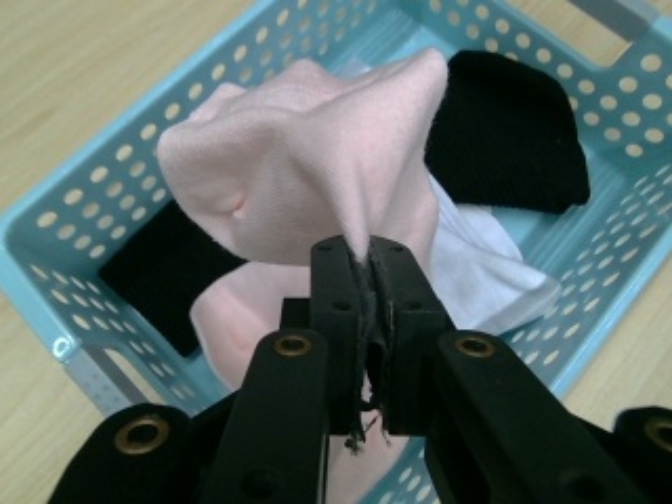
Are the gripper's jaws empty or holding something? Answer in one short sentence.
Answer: The jaws are holding a piece of fabric.
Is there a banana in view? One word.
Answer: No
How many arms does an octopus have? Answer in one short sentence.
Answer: An octopus has eight arms.
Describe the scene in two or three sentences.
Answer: A black gripper is pinching pale pink fabric above a light blue plastic container with round holes in its sides. Black, pink and whitish fabric items lie inside it. It rests on a light, wood-like surface.
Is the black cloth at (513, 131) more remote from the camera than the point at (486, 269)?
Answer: Yes
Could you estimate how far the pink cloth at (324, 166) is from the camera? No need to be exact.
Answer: Around 11 cm
